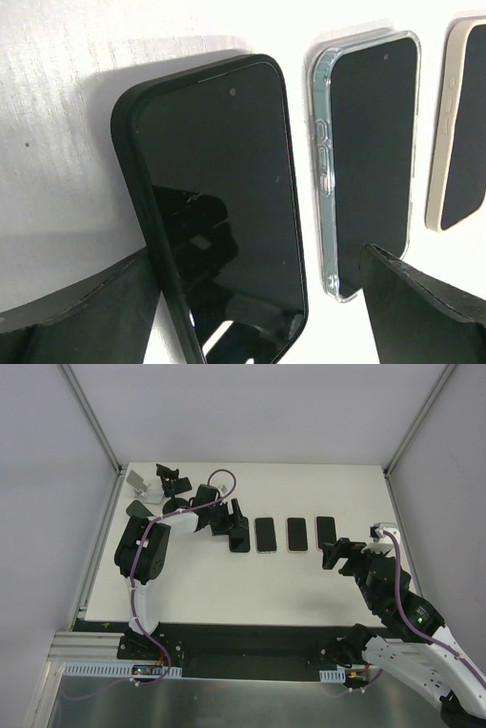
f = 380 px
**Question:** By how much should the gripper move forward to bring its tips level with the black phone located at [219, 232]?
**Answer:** 0.5 centimetres.

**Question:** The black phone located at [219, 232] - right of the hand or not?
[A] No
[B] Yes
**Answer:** A

